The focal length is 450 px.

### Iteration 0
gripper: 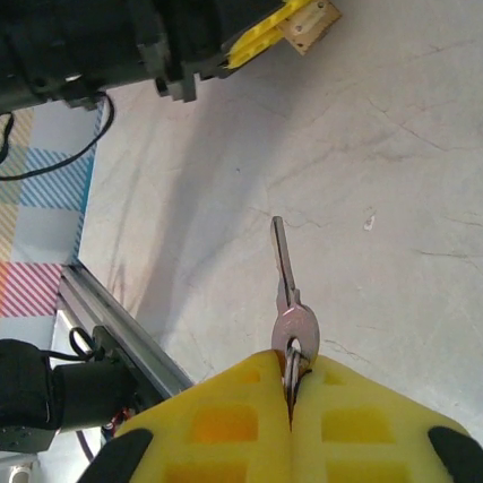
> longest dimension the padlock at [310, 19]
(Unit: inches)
approx. 1.2 in

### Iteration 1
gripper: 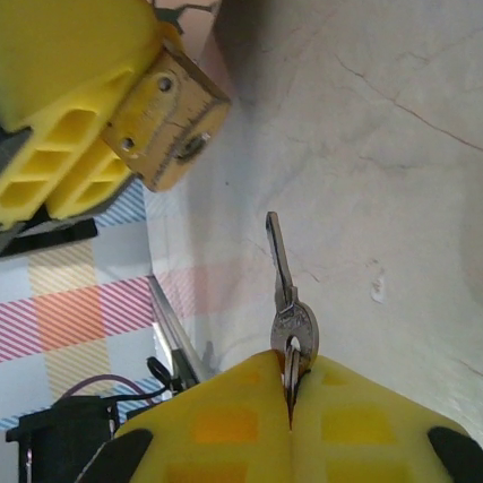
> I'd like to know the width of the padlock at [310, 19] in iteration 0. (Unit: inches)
approx. 0.7 in
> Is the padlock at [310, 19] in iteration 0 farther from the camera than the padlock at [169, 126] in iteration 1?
yes
